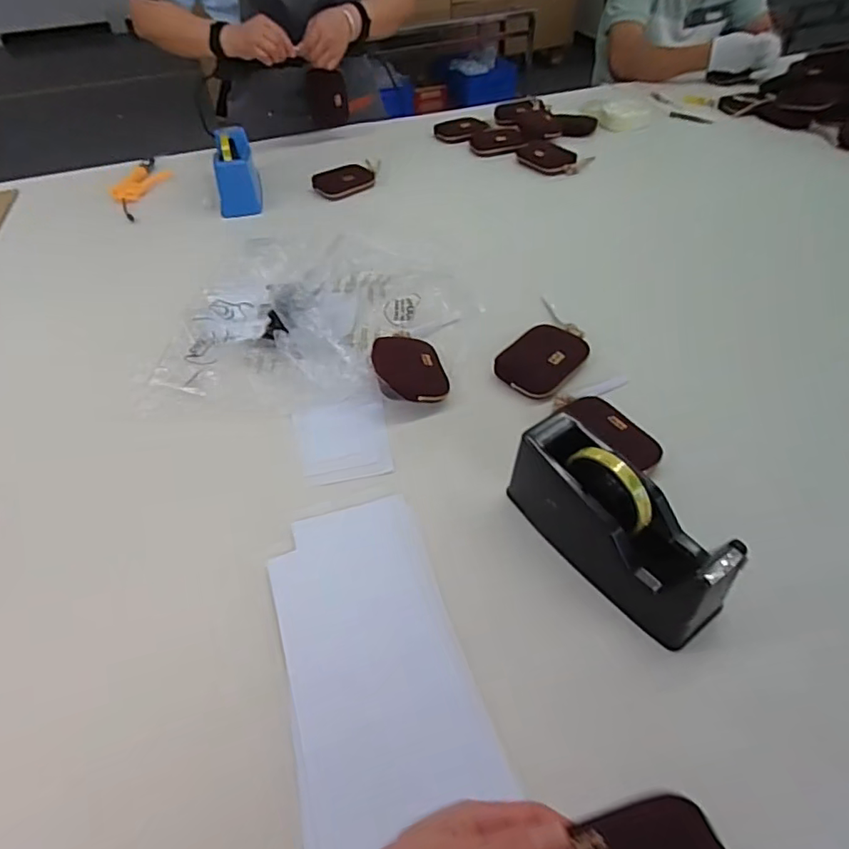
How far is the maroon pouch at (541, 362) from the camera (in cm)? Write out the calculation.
Opposite edges: (570, 330), (511, 389)
Real size: about 10.0 cm
Size in the image = sqrt((570 - 511)^2 + (389 - 330)^2) = 83 px
Focal length: about 550 px
Depth = focal length * real size / size in the image = 550 * 10.0 / 83 = 66.3 cm
